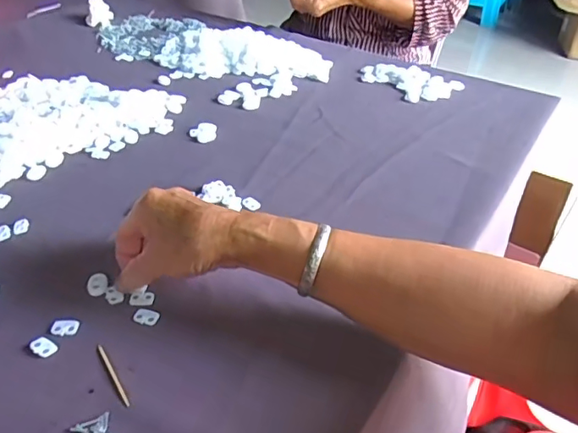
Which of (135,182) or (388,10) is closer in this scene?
(135,182)

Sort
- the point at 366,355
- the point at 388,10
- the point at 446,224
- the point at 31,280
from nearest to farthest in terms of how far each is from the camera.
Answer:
the point at 366,355 → the point at 31,280 → the point at 446,224 → the point at 388,10

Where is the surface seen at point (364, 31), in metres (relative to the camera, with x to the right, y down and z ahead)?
(0.150, -0.367, 1.036)

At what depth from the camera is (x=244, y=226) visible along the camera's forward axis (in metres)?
0.36

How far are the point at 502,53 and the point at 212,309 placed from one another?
253.6cm

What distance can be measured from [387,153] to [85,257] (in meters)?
0.35

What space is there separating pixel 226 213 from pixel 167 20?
2.397 ft

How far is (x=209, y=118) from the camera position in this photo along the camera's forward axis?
68.1 centimetres

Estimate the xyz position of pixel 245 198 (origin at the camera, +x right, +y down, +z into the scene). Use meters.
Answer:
(-0.044, -0.019, 0.535)

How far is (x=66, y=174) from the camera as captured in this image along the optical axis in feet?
1.89

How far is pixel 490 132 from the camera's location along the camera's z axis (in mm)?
660

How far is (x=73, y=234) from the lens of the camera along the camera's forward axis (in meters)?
0.49

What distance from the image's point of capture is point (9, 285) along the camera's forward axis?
1.439 feet

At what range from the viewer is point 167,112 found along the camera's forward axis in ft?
2.26

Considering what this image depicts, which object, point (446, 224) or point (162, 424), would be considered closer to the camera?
point (162, 424)

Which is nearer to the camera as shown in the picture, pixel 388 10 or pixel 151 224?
pixel 151 224

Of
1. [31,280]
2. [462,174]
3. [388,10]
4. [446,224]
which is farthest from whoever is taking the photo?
[388,10]

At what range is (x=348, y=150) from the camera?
2.032ft

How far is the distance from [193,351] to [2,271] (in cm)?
19.2

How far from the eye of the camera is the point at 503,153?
2.044 ft

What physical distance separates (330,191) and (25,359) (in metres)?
0.32

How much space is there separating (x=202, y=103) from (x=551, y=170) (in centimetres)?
206.1

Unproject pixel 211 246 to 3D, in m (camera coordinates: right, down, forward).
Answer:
(-0.054, 0.021, 0.366)
